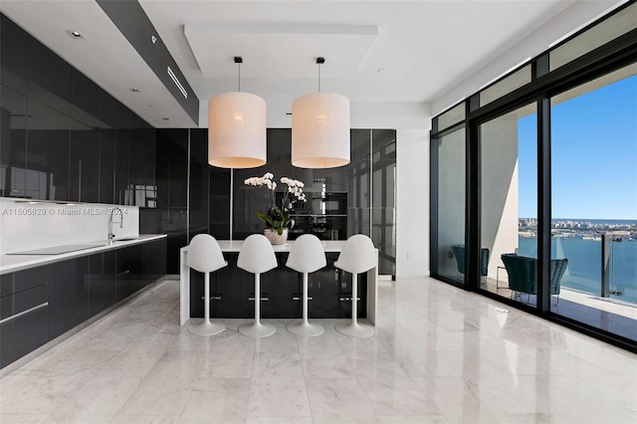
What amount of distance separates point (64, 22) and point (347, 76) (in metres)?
2.87

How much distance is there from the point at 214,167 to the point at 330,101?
3163 millimetres

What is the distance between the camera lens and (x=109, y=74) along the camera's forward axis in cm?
331

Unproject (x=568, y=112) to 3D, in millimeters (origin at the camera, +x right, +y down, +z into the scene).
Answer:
(2573, -1018, 3467)

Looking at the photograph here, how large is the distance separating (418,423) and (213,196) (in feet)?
15.3

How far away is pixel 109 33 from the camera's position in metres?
2.59

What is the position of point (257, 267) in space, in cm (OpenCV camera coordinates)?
(-57, 52, 315)

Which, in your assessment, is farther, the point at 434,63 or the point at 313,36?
the point at 434,63

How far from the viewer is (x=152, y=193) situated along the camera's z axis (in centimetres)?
524

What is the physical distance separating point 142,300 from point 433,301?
376 cm

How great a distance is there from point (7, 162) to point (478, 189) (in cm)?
516

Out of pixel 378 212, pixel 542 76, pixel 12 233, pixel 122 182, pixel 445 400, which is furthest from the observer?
pixel 378 212

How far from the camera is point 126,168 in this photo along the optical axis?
4324 millimetres

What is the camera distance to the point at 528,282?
12.8 ft

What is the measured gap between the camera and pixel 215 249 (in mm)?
3193

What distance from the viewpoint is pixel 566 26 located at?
319 cm

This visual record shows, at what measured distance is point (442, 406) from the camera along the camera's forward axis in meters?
1.97

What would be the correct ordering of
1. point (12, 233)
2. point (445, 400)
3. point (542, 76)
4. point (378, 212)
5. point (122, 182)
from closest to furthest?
point (445, 400)
point (12, 233)
point (542, 76)
point (122, 182)
point (378, 212)

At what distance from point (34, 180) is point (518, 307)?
499cm

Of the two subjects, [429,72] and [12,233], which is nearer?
[12,233]

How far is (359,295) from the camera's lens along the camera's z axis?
367 centimetres

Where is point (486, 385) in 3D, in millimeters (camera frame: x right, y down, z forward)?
(1099, 1138, 2211)

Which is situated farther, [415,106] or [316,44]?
[415,106]
